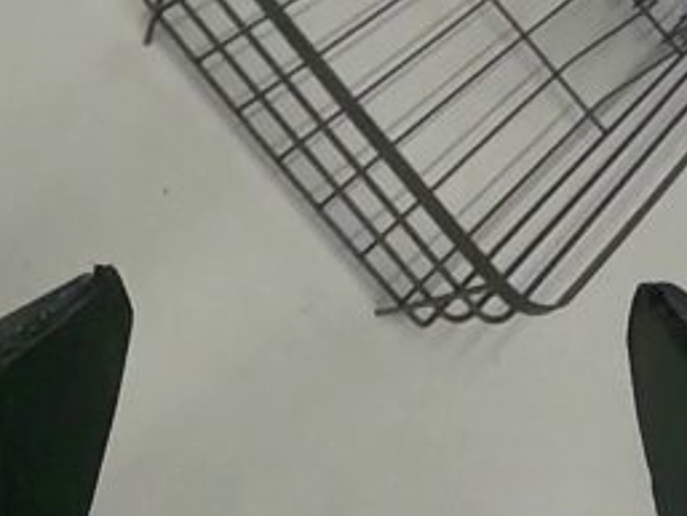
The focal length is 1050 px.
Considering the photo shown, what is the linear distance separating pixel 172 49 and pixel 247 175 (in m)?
0.073

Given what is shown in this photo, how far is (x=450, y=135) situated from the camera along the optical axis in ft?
1.899

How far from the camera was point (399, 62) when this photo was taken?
0.579 metres

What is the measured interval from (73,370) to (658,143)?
52.3cm

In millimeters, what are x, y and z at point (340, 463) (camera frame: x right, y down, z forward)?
(0, 93, 486)

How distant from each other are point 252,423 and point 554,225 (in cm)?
18.9

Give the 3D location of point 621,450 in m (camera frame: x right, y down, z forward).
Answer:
(0.150, 0.103, 0.564)

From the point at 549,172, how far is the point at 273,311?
7.87 inches

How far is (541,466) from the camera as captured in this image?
53.7 centimetres

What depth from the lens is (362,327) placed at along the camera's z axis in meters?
0.515

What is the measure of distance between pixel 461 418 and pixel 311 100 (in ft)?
0.590

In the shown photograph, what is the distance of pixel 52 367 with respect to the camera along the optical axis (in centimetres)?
12.6

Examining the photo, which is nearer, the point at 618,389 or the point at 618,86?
the point at 618,389

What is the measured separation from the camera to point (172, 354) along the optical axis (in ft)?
1.532

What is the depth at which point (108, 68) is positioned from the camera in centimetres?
49.8

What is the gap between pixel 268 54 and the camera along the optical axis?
0.514 meters

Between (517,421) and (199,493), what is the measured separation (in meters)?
0.173

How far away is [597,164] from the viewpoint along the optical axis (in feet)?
2.049

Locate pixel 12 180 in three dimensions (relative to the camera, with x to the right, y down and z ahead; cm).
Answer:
(-14.2, -3.4, 46.0)
